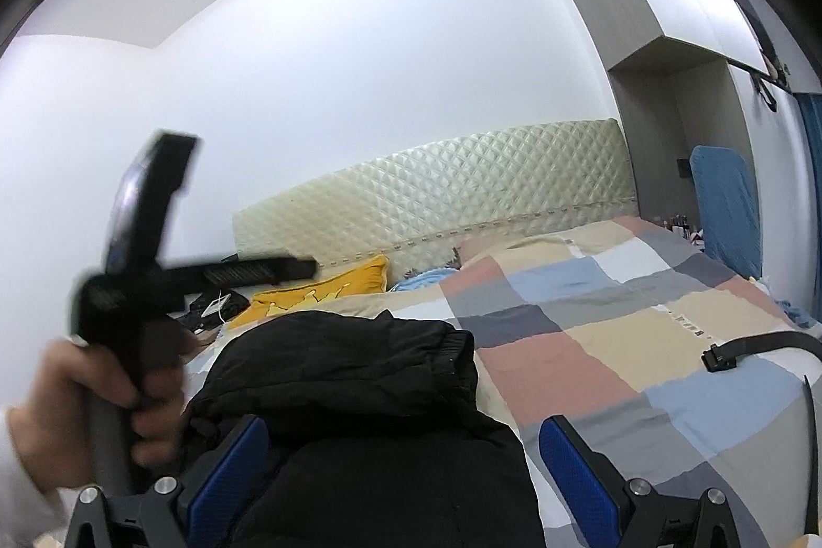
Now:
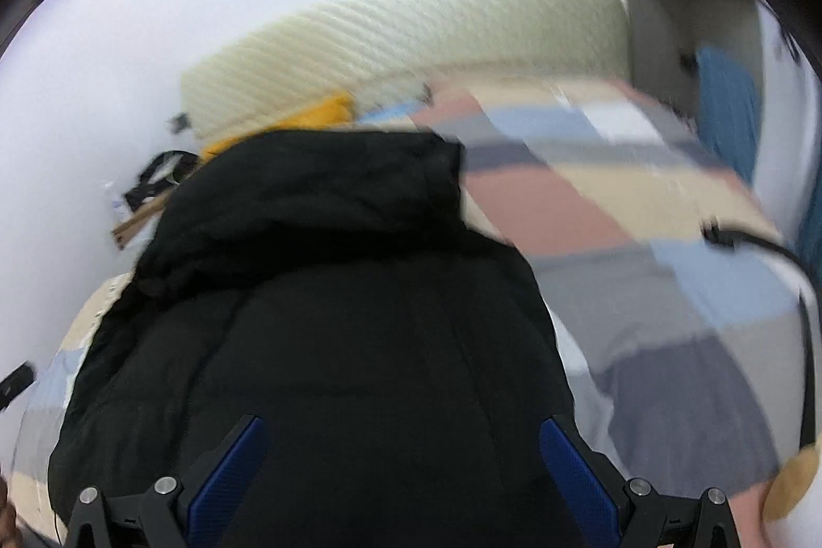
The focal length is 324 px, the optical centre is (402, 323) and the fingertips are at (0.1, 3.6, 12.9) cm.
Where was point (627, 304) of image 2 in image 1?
[617, 459]
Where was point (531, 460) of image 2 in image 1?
out of view
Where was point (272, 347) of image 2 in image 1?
[305, 503]
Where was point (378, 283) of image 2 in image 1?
[394, 457]
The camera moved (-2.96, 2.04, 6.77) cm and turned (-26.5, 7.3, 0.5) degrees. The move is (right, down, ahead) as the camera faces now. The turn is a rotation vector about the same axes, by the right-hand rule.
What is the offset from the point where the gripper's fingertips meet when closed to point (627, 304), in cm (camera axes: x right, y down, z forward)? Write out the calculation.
Same point in image 1: (617, 459)
Lens distortion: significant, but it mostly cancels in the depth
Without the rotation = (617, 459) rotated by (26.5, -7.3, -0.5) degrees = (549, 297)
Shift in x = 549 - 627 = -78 px
Pixels from centre = 549 - 402 = 147 px
Depth = (focal length * move right - pixels from centre * move ahead) / shift = (324 * (-2.96) - 147 * 6.77) / (-78) = (-959.04 - 995.19) / (-78) = -1954.23 / (-78) = 25.1 cm
Right of the camera: about 21.3 cm
Down from the camera: about -1.7 cm
From the fingertips = (right, down, depth) - fingertips = (21.3, -1.7, 25.1) - (0.1, 3.6, 12.9) = (21.2, -5.3, 12.2) cm
Would closing now pinch that exact spot? no
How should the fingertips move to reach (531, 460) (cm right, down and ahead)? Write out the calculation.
Same point in image 1: out of view, so can't triangulate
Depth by eye: about 15.0 cm
Right of the camera: about 6.8 cm
Down from the camera: about 7.2 cm
From the fingertips = (right, down, depth) - fingertips = (6.8, 7.2, 15.0) - (0.1, 3.6, 12.9) = (6.7, 3.6, 2.1) cm
Would closing now pinch that exact spot? no
